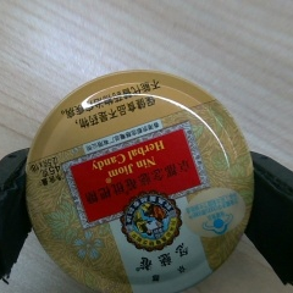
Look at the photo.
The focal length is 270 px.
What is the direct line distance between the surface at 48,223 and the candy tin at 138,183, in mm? My estimate is 27mm.
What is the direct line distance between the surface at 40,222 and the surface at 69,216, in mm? My estimate is 8mm.
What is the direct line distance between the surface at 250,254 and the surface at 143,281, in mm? My estimate is 67mm.
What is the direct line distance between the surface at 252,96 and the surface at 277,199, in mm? My estimate is 55mm.
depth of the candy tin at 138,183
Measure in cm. I'd say 7.2cm.
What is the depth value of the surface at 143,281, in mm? Close to 72mm.
